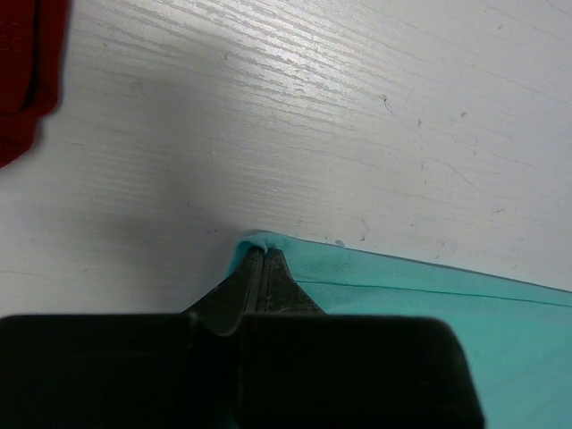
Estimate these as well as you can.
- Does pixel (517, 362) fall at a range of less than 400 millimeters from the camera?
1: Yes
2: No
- 1: Yes
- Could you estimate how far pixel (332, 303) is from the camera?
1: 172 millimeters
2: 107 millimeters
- 1: 172 millimeters
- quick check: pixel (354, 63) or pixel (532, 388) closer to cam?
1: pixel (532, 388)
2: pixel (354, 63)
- 2: pixel (354, 63)
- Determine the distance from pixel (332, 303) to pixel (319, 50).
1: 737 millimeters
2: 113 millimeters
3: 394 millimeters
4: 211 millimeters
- 2: 113 millimeters
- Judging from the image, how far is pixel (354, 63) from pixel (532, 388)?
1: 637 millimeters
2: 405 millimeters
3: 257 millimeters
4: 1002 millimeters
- 3: 257 millimeters
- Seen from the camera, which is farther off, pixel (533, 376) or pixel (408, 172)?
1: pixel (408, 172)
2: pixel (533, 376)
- 2: pixel (533, 376)
